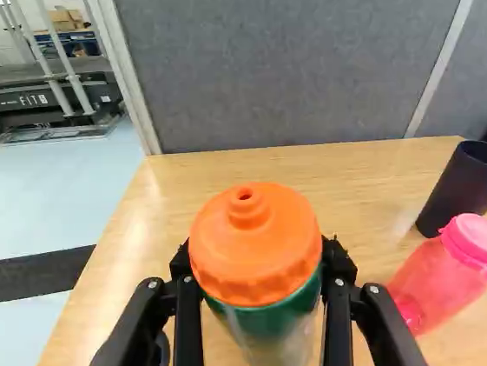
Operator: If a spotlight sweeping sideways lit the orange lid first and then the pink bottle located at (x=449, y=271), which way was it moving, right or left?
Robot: Right.
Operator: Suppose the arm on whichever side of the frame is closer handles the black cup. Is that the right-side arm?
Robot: Yes.
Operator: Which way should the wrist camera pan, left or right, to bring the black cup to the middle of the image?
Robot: Right.
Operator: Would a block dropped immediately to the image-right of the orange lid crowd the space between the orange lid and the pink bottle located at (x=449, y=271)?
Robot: Yes.
